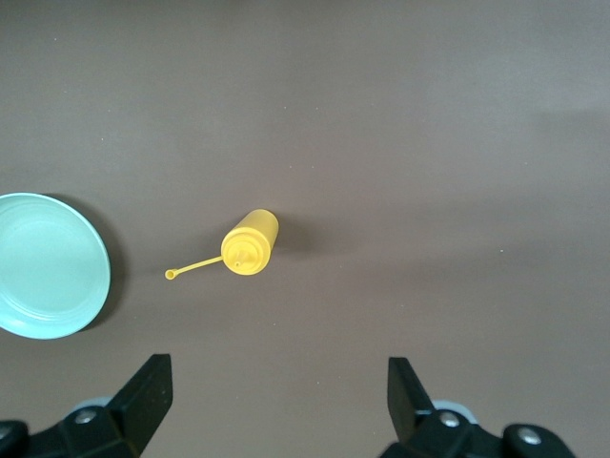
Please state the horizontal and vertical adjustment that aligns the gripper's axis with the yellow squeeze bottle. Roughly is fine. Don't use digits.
left four centimetres, up two centimetres
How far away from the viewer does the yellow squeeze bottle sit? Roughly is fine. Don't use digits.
thirty-four centimetres
